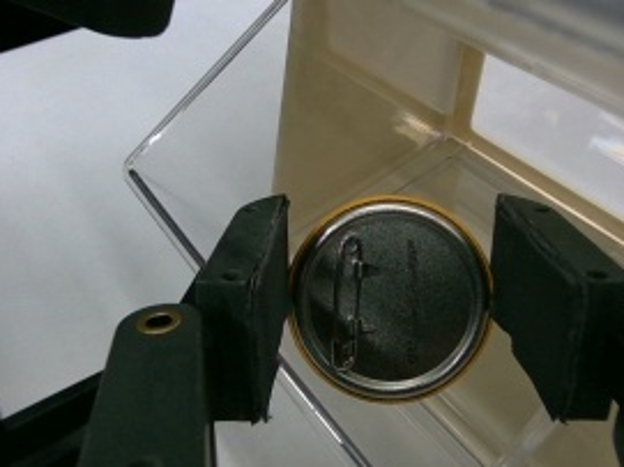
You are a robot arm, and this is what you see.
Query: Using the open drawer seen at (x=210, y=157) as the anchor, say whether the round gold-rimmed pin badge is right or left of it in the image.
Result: Right.
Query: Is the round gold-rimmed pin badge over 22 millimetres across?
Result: Yes.
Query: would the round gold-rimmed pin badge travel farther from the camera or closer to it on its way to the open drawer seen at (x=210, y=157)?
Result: Farther.
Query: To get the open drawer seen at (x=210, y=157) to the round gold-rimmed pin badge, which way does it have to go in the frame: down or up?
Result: Down.
